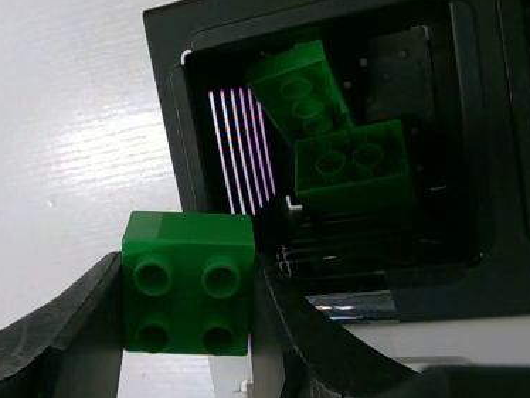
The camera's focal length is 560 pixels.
<question>Say the depth of the green lego at column 186, row 261. I need it in m. Leave out the unit.</question>
<answer>0.135</answer>
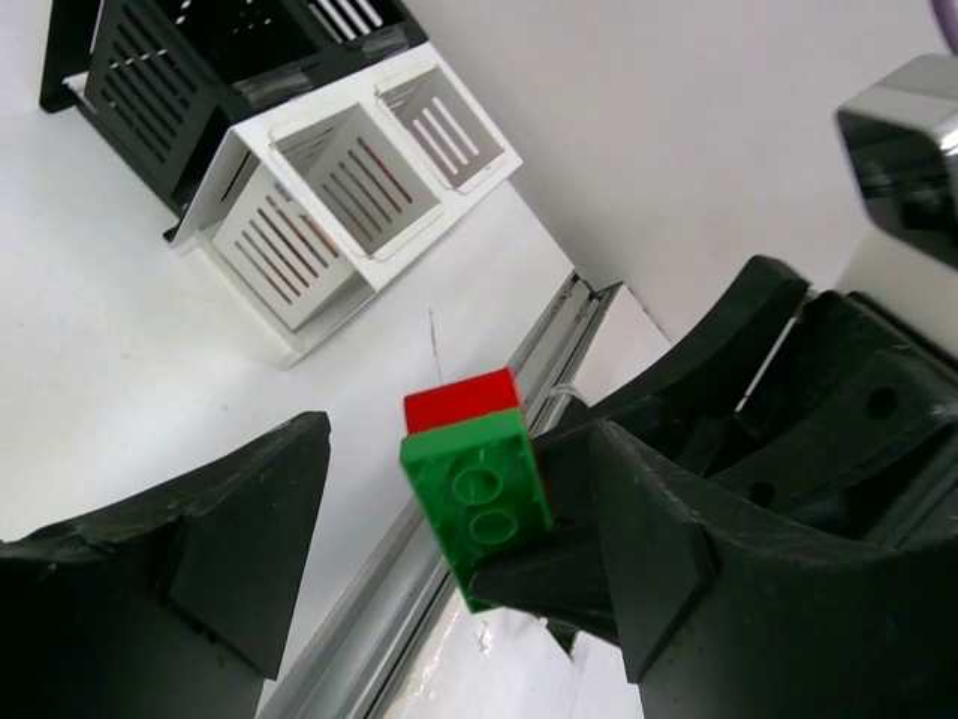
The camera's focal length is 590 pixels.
<question>Say the depth of the green brick at column 470, row 471. I need it in m. Leave out the unit.</question>
<answer>0.150</answer>
